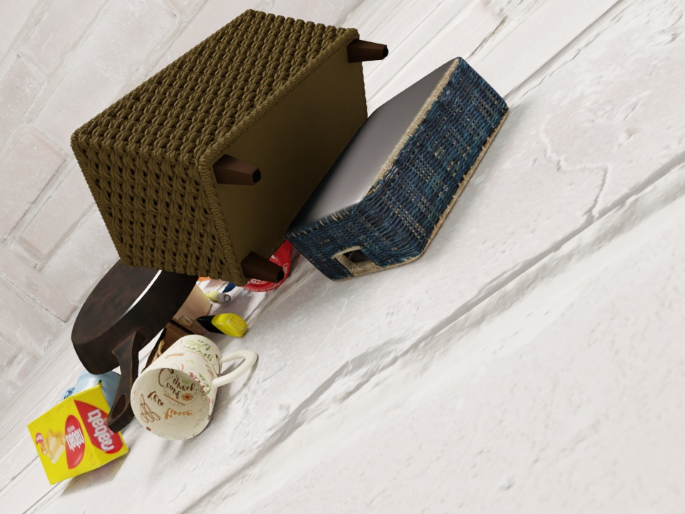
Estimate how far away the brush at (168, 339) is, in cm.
88.9
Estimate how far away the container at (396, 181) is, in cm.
60.0
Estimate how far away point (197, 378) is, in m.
0.627
